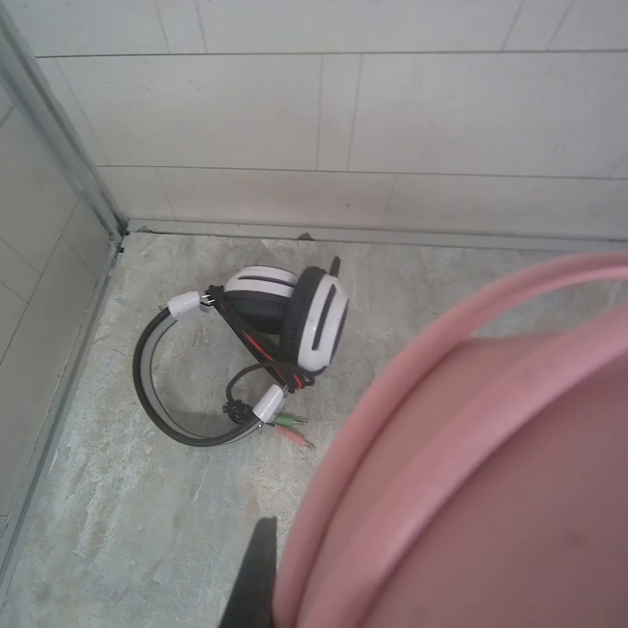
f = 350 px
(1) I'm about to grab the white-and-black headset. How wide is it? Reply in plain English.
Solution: It's about 13.4cm across.
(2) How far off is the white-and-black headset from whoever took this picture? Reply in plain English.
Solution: 33.8cm.
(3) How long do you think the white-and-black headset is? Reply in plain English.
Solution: It comes to about 22.5cm.
